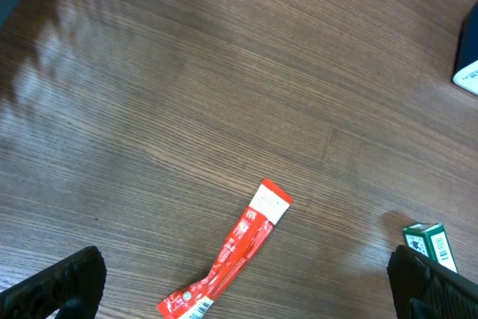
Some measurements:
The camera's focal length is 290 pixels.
Q1. Would a gripper nudging the green-and-white box at (423,235) straight to the image's vertical midline push it left or right?
A1. left

Q2. If a hand at the photo's centre retreats from the green-and-white box at (423,235), does it go right or left?
A2. left

